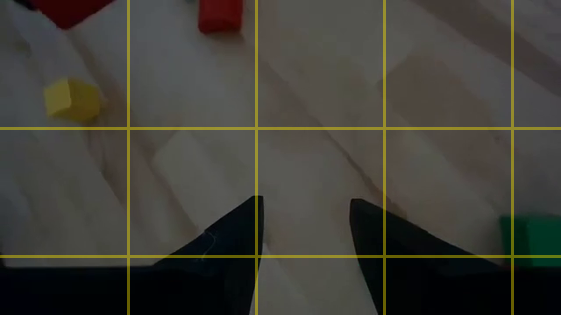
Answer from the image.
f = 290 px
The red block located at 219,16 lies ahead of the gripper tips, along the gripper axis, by 16.7 centimetres.
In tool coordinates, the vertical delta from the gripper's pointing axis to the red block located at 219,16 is 8.4 centimetres up.
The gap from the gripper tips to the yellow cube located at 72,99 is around 25.9 centimetres.
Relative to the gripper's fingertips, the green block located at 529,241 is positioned 12.3 centimetres to the right, 4.0 centimetres down and 3.3 centimetres forward.
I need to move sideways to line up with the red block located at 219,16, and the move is 6.3 centimetres to the left.
